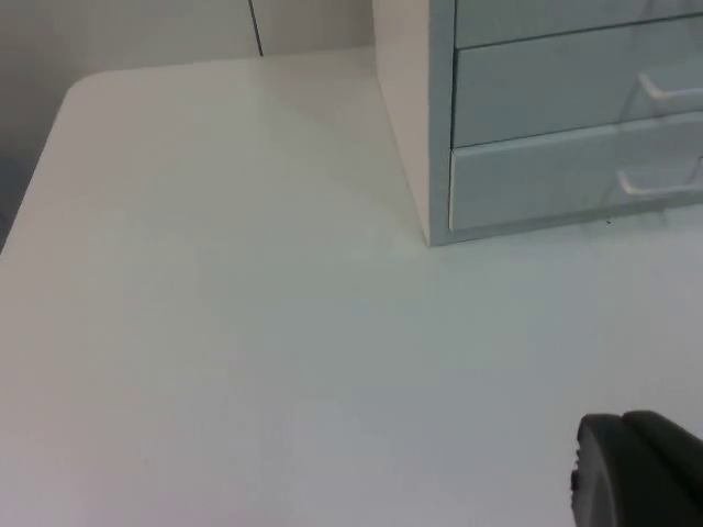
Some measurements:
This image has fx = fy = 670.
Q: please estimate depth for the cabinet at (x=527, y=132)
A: 18.6 in.
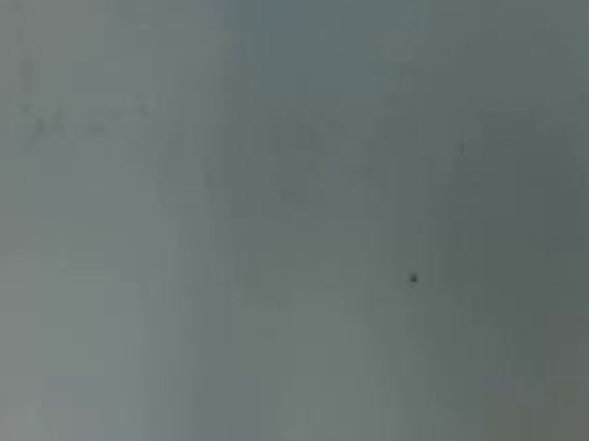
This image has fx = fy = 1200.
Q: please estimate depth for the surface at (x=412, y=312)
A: 12.9 in.
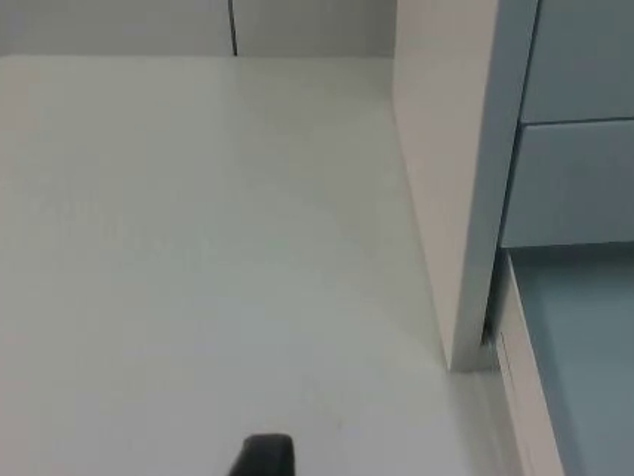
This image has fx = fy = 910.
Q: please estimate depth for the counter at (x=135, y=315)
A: 21.4 in.
